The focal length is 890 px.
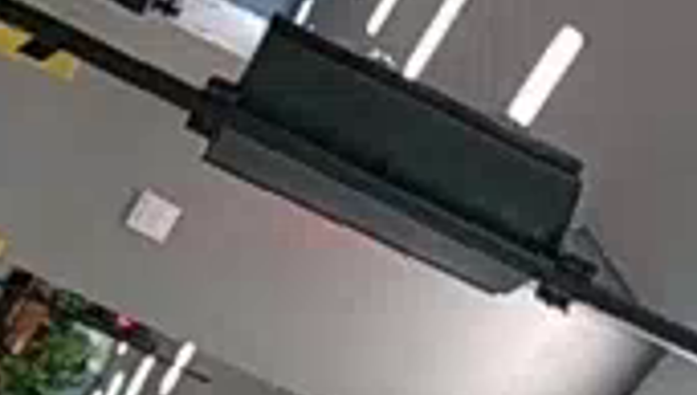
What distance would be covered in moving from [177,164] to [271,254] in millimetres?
358

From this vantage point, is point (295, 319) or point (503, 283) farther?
point (295, 319)

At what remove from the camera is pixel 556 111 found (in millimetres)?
4000

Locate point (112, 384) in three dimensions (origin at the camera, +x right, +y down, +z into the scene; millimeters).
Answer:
(-2442, 1930, 8930)

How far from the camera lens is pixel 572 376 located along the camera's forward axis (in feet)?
8.584

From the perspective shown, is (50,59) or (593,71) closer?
(50,59)

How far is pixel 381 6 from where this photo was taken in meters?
7.961

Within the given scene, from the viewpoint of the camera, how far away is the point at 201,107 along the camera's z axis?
1559 millimetres

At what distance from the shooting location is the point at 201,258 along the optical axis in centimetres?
240.9

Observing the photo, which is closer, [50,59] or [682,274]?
[50,59]

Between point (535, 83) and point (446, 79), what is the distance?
1.350 m

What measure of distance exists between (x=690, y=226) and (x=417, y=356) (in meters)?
0.954

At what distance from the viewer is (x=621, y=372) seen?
2.623m

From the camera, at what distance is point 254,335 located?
8.212 feet

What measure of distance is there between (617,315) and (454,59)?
3990 millimetres

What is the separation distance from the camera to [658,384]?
260.0 centimetres

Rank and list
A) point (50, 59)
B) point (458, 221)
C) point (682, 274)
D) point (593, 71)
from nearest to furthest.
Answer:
point (458, 221) < point (50, 59) < point (682, 274) < point (593, 71)

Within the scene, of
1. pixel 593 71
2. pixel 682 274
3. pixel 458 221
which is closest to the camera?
pixel 458 221

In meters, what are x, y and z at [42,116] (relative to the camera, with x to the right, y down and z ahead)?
(-0.804, -0.214, 2.229)

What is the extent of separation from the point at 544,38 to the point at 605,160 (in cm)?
119.9

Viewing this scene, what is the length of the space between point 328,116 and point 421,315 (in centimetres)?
99.8

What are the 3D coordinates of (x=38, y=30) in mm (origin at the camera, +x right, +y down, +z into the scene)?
(-549, -296, 1494)

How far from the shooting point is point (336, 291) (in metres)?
2.468
